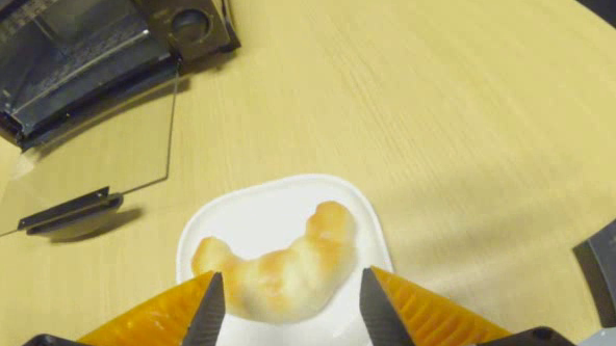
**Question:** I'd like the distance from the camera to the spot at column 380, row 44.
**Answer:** 26.5cm

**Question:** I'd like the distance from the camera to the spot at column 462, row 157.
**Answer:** 19.4cm

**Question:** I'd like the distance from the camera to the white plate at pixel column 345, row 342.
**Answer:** 15.6cm

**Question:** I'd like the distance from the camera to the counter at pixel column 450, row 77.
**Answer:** 22.8cm

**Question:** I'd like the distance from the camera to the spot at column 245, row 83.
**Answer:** 28.3cm

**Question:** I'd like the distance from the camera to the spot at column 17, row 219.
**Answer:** 29.4cm

